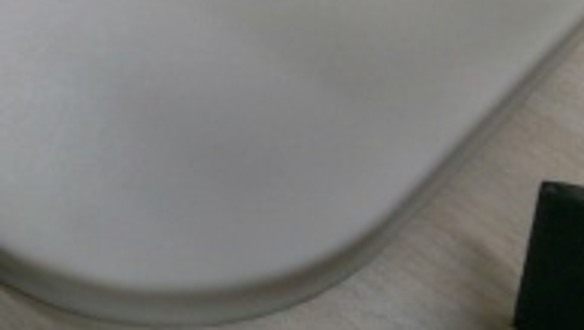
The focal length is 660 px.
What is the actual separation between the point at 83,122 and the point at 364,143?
1.81 inches

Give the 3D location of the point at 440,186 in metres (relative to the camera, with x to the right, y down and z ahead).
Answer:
(0.025, 0.004, 0.123)

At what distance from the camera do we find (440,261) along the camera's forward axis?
0.117 metres

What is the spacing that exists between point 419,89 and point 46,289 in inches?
2.75

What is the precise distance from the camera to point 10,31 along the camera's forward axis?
0.358 feet

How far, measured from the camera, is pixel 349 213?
10.5cm

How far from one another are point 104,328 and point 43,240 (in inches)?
0.66

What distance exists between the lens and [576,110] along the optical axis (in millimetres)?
136

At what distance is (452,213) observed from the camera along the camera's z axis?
0.122 metres

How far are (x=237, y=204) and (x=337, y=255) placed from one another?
17 mm

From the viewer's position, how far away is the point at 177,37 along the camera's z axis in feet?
0.377

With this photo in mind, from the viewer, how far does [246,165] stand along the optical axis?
0.106m

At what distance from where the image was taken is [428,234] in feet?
0.390

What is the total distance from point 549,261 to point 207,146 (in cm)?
5.0

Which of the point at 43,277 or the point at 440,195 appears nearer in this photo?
the point at 43,277

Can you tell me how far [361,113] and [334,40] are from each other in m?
0.015

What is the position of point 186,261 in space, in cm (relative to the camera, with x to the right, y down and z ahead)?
(-1.6, 1.5, 9.8)

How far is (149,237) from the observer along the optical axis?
0.323 feet

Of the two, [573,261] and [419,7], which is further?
[419,7]

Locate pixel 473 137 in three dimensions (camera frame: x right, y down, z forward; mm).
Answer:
(29, -5, 119)
